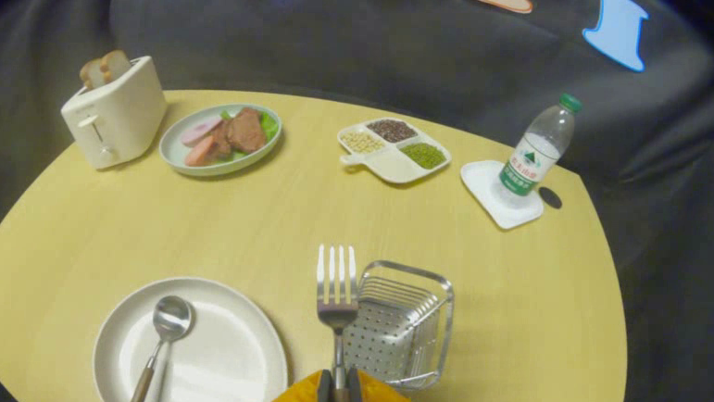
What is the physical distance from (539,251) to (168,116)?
77.6cm

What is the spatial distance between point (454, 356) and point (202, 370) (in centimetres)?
26.7

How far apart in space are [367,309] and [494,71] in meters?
0.59

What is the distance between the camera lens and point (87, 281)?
26.9 cm

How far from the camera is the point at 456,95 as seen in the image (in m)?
0.62

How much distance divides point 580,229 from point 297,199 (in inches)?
19.61

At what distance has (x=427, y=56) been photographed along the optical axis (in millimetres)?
567

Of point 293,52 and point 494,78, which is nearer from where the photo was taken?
point 494,78

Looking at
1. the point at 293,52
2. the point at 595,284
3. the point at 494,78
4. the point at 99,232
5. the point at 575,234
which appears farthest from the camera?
the point at 293,52

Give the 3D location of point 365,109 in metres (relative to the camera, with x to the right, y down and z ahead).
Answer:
(0.019, -0.227, 0.630)

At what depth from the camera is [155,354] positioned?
0.21m

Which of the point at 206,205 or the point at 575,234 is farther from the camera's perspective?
the point at 575,234

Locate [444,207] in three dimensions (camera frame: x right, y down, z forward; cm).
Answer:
(12.8, 0.9, 43.6)

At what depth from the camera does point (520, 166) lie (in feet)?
1.29

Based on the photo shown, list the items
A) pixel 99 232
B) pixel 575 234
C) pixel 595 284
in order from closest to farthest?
pixel 99 232
pixel 595 284
pixel 575 234

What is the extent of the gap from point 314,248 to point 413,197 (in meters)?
0.17

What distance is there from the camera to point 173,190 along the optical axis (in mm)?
403

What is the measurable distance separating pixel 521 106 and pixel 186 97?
774 millimetres

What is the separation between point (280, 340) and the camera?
0.792ft

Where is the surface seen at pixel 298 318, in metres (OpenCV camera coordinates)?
(-0.061, 0.138, 0.289)

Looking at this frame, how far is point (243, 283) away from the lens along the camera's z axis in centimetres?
31.0

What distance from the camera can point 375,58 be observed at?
1.977 feet

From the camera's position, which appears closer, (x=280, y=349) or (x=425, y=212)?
(x=280, y=349)
